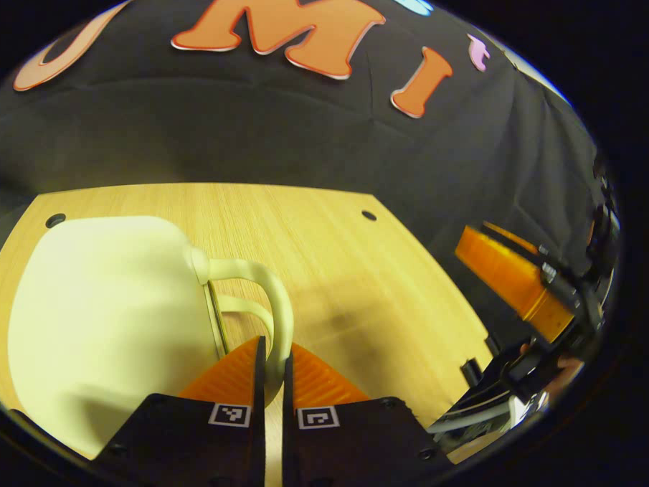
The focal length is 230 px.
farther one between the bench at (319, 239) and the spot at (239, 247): bench at (319, 239)
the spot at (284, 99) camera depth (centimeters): 40.5
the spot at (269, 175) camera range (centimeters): 58.6
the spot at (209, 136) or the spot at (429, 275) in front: spot at (209, 136)
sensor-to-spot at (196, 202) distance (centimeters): 48.0
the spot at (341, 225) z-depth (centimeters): 63.7
